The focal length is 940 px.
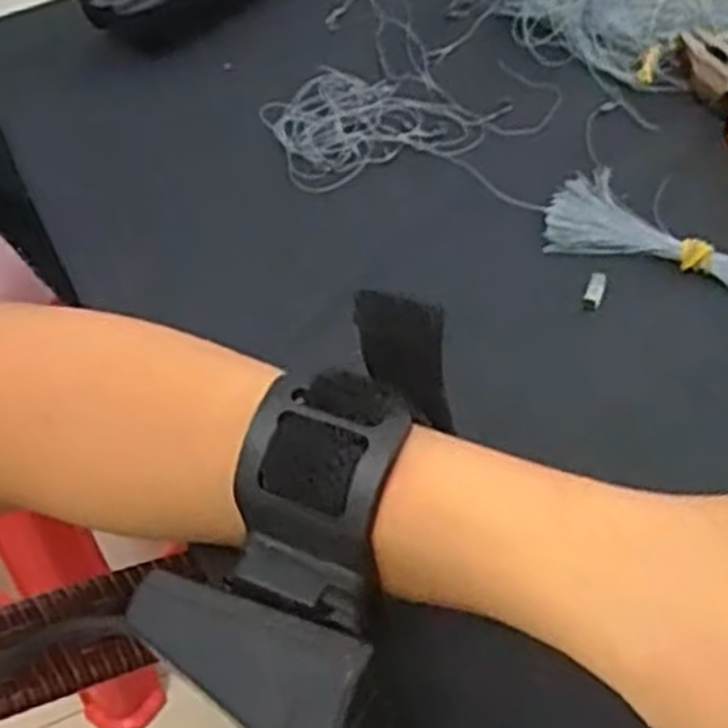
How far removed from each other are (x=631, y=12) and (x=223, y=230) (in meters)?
0.206

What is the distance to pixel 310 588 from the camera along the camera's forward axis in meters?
0.218

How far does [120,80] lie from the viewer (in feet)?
1.455

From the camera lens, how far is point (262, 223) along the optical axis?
396mm

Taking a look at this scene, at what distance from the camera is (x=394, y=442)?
20.9 cm

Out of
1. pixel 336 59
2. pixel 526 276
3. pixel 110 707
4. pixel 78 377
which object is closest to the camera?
pixel 78 377

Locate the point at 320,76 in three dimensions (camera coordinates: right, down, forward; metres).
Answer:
(-0.020, -0.124, 0.419)

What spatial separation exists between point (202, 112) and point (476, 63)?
0.403 ft

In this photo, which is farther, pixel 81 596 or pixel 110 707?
pixel 110 707

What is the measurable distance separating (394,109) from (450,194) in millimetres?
60

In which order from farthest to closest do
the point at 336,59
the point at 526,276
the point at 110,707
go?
the point at 110,707, the point at 336,59, the point at 526,276

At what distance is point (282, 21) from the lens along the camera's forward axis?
0.470m

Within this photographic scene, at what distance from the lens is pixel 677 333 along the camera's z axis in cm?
32.4

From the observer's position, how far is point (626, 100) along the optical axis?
0.402 m

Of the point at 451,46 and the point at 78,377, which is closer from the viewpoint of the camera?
the point at 78,377

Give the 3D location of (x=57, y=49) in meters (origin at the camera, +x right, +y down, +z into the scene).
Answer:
(-0.156, -0.158, 0.485)

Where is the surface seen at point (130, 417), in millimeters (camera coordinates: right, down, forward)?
(-61, 14, 242)

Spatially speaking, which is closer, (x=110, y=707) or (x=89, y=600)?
(x=89, y=600)

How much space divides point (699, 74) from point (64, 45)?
304 mm

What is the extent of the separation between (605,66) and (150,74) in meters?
0.206

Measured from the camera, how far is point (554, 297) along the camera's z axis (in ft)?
1.094

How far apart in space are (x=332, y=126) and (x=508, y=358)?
137mm

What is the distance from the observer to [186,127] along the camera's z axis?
0.415 meters
